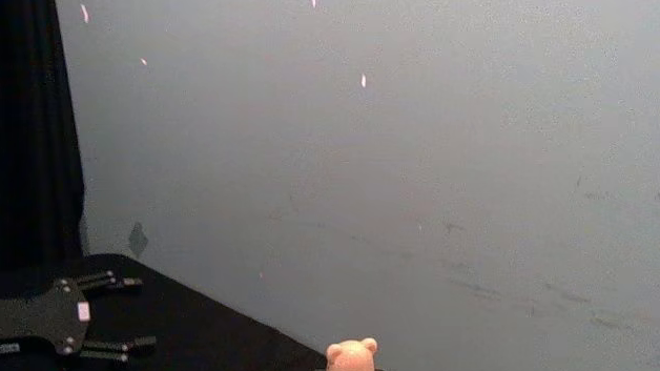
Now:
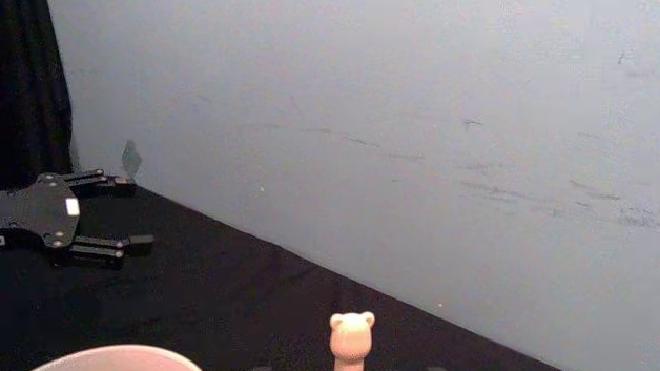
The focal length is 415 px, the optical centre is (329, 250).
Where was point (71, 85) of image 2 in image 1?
[86, 170]
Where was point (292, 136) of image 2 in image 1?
[290, 228]
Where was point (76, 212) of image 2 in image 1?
[86, 317]
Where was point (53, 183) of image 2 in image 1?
[66, 288]
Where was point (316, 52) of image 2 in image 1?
[312, 156]
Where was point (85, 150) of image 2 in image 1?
[95, 231]
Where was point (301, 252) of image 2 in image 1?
[297, 336]
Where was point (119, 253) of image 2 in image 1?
[124, 357]
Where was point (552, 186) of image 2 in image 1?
[529, 287]
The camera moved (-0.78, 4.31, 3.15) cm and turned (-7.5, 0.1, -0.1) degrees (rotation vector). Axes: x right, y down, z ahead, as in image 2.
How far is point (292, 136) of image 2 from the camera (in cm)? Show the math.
Same point in image 1: (290, 228)
Lens distortion: small
Without the rotation = (290, 228) rotated by (7.5, -0.1, 0.1) degrees = (289, 173)
Parallax in y = 173 - 136 = 37 px
Pixels from centre = 173 - 250 = -77 px
Depth = (focal length · move down - pixels from centre · move ahead) / parallax = (415 · 4.31 - (-77) · 3.15) / 37 = (1788.65 - (-242.55)) / 37 = 2031.2 / 37 = 54.9 cm
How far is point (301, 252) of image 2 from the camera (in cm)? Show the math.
Same point in image 1: (297, 336)
Lens distortion: small
Without the rotation = (297, 336) rotated by (7.5, -0.1, 0.1) degrees = (297, 280)
Parallax in y = 280 - 252 = 28 px
Pixels from centre = 280 - 250 = 30 px
Depth = (focal length · move down - pixels from centre · move ahead) / parallax = (415 · 4.31 - 30 · 3.15) / 28 = (1788.65 - 94.5) / 28 = 1694.15 / 28 = 60.5 cm
